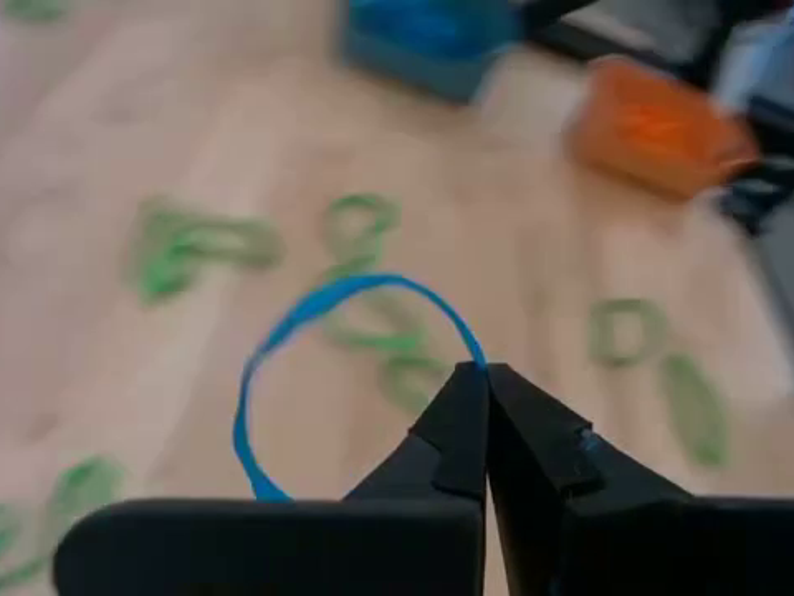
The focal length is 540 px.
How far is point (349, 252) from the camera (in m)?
0.339
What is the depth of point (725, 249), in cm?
48.9
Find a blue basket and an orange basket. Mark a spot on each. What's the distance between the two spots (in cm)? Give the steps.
Blue basket: pixel (430, 42), depth ≈ 47.6 cm
Orange basket: pixel (650, 131), depth ≈ 50.5 cm
Offset in the image plane ≈ 22.0 cm
Depth offset = 50.5 - 47.6 = 2.9 cm
Straight-line distance = √(offset in the image plane² + depth offset²) = √(22.0² + 2.9²) = 22.2 cm
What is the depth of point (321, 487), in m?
0.248
